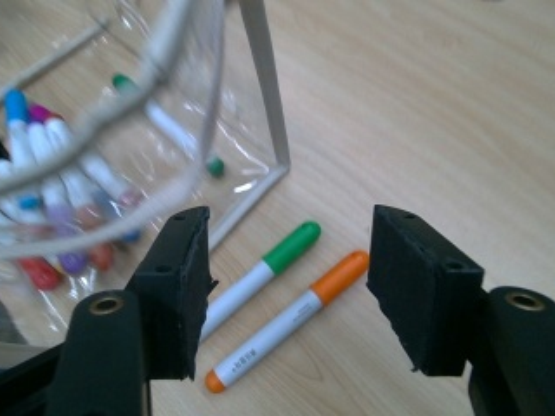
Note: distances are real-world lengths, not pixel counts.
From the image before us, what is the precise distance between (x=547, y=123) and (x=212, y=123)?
277 millimetres

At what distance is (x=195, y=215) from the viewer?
0.318ft

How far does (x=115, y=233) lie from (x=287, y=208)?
0.421 feet

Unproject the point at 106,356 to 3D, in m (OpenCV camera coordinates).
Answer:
(-0.025, 0.022, 0.054)

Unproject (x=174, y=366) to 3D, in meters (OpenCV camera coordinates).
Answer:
(-0.020, 0.031, 0.073)

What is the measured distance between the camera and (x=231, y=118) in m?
0.320

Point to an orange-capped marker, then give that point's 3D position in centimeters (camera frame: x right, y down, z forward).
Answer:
(290, 319), at (0.8, 7.2, 24.5)

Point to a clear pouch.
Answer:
(255, 78)

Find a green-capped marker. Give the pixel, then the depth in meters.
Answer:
[259, 264], 0.258 meters

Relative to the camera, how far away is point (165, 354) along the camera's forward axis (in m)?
0.073

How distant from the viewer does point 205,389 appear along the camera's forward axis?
23.9 centimetres

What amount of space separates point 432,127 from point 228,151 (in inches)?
6.72

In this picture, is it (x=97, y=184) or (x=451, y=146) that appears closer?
(x=97, y=184)

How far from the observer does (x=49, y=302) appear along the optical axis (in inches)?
10.12

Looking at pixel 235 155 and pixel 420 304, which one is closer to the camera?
pixel 420 304

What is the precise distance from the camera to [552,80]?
0.339m

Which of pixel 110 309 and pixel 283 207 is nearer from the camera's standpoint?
pixel 110 309

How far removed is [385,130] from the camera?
31.7cm

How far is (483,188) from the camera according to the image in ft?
0.976

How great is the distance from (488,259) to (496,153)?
9.1cm
